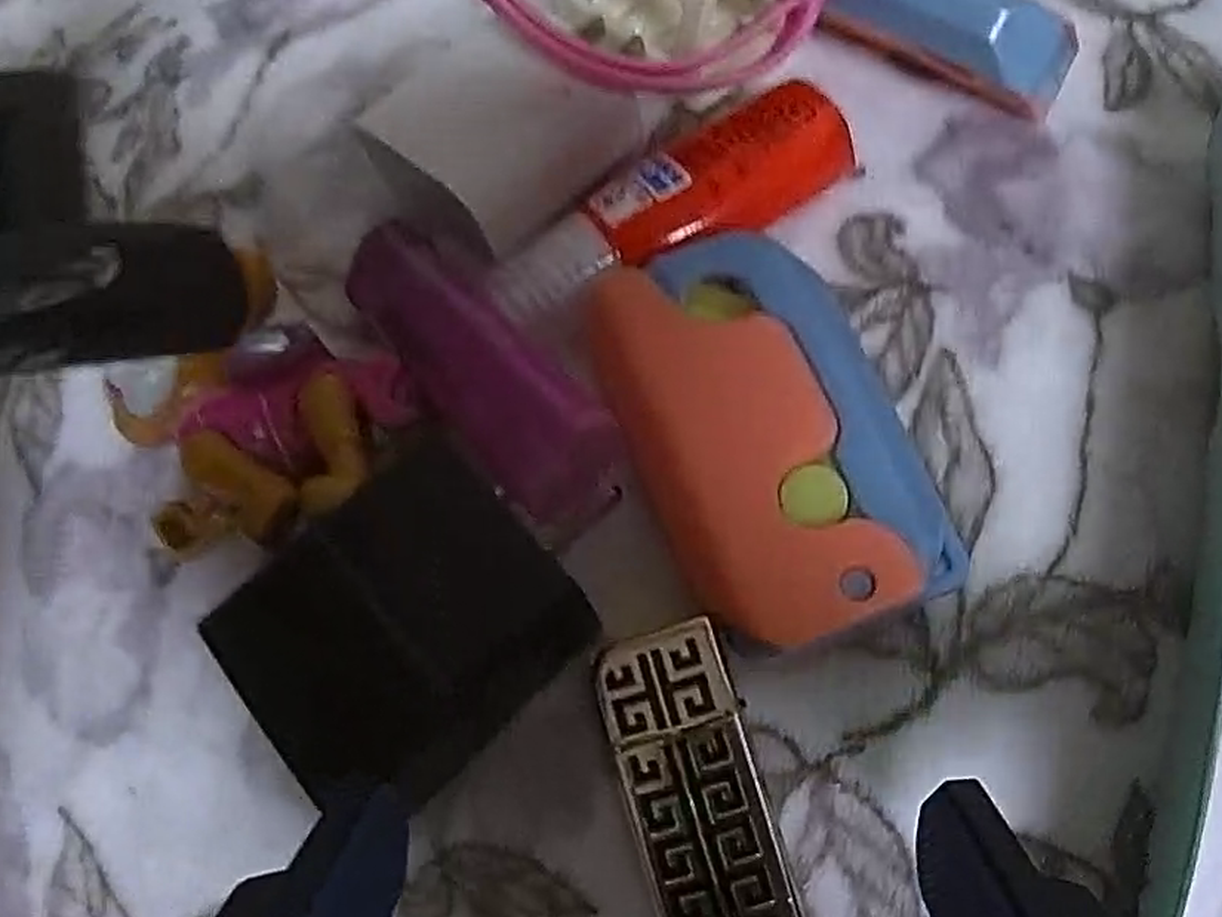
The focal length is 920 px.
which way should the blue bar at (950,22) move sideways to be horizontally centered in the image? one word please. left
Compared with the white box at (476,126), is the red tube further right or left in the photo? right
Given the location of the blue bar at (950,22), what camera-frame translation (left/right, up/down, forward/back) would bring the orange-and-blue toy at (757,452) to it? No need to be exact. right by 39 millimetres, then up by 83 millimetres, then forward by 7 millimetres
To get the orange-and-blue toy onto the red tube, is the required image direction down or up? up
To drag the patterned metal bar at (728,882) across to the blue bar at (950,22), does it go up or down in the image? up
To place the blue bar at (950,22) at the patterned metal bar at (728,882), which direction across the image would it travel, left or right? left
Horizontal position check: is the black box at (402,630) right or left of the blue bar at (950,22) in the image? left
